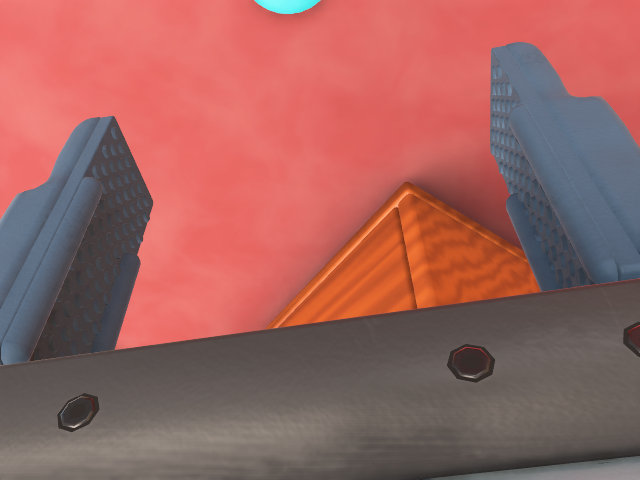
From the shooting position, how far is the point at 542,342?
62mm

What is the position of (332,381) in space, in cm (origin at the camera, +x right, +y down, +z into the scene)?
(0.1, 1.5, 6.3)

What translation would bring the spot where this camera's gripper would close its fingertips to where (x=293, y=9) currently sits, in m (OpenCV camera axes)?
(-0.009, -0.080, 0.127)

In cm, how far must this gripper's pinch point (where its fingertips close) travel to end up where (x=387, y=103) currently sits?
18.0

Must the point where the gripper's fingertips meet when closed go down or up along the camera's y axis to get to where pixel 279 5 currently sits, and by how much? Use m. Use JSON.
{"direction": "up", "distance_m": 0.081}

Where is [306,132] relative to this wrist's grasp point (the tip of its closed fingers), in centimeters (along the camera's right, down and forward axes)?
(-0.4, -3.2, 18.0)

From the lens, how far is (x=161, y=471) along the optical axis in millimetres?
59

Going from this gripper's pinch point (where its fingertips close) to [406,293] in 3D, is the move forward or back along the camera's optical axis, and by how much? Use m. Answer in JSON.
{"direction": "forward", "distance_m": 0.147}

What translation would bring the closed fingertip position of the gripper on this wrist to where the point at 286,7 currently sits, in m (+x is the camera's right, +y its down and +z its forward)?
(-0.012, -0.080, 0.125)

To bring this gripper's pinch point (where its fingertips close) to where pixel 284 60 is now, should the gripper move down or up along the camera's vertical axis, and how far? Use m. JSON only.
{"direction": "up", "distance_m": 0.064}

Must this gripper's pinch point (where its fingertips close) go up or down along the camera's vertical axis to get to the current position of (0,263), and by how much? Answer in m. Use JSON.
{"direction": "down", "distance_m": 0.032}

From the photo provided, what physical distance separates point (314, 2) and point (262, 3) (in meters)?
0.024

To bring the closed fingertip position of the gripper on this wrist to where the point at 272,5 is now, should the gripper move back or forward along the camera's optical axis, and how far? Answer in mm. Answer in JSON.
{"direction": "forward", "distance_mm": 125}

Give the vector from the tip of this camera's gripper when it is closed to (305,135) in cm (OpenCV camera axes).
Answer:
(-0.5, -3.1, 18.1)

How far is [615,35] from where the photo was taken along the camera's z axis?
0.297 metres

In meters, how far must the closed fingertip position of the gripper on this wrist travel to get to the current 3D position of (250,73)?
0.170

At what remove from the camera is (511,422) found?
2.20 inches

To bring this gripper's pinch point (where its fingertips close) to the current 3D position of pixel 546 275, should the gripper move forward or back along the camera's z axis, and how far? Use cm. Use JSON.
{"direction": "back", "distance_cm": 3.9}
